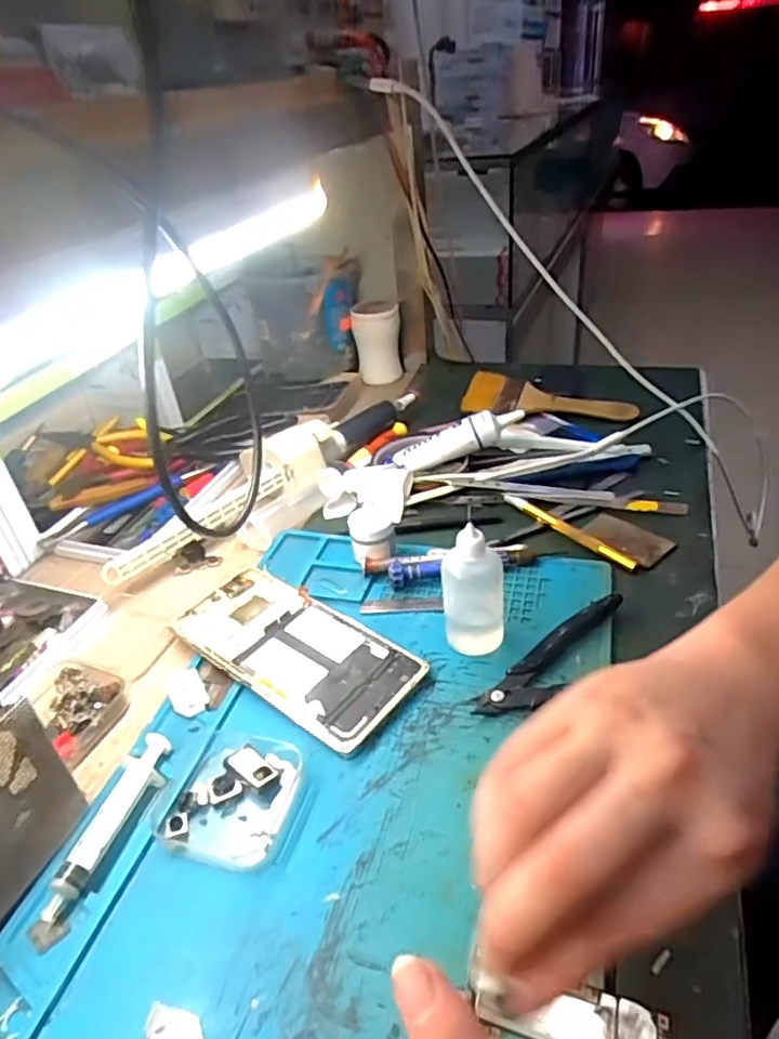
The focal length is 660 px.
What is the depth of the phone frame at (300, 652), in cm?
40.9
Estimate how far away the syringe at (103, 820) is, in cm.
31.9
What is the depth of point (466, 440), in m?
0.550
